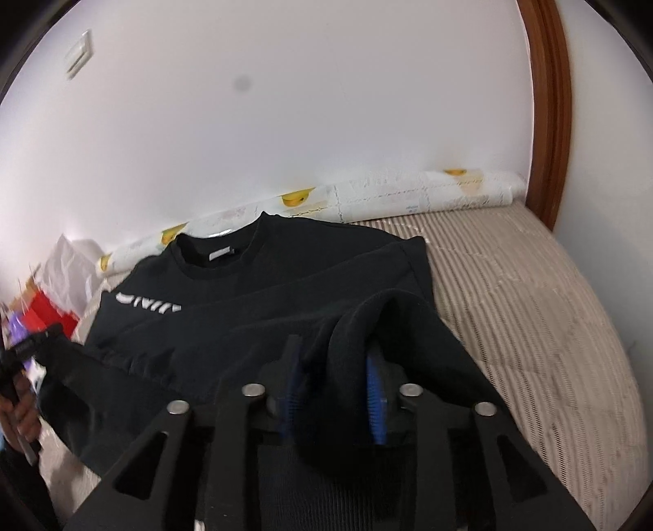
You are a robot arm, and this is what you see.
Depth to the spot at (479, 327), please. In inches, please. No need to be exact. 8
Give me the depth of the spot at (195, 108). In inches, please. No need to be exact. 10
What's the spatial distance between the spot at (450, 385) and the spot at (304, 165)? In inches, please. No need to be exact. 12
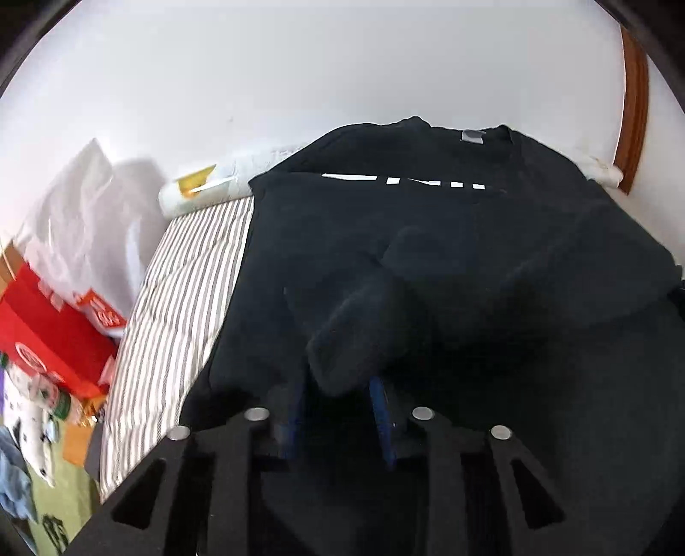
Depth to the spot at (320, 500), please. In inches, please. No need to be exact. 4
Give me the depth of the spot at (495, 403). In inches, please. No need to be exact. 5
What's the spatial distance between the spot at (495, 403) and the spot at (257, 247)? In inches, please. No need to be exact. 7
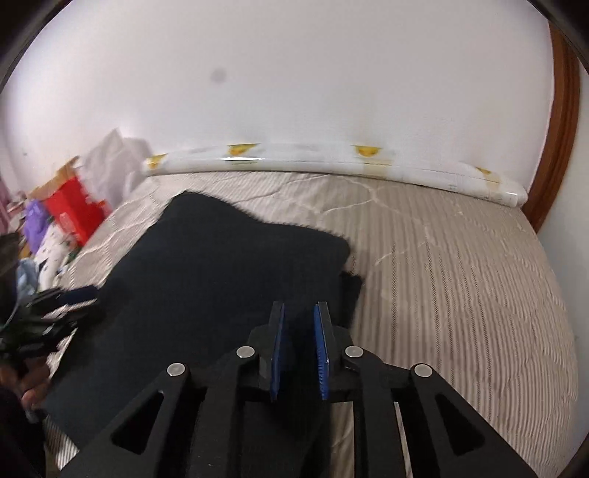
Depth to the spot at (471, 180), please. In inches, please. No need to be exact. 12
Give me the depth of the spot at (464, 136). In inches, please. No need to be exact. 11
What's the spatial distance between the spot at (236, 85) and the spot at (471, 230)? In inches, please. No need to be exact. 18
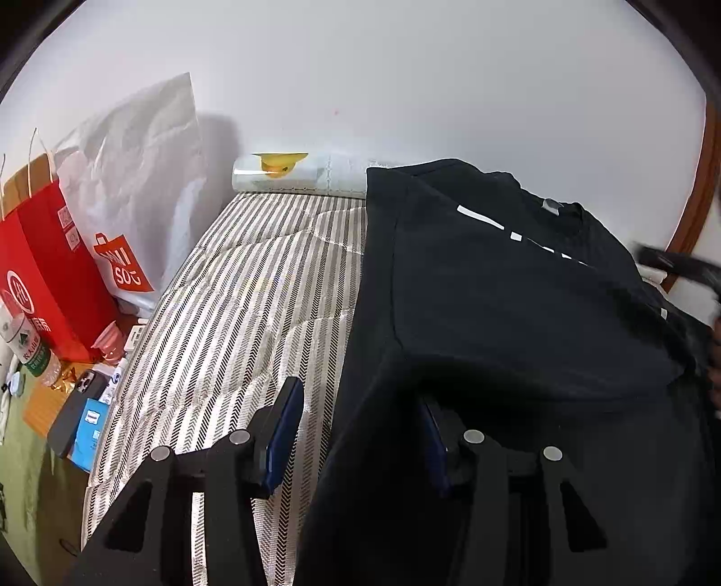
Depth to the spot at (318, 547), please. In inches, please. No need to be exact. 3
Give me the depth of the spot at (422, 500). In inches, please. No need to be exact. 4
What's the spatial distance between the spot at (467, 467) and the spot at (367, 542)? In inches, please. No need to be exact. 2
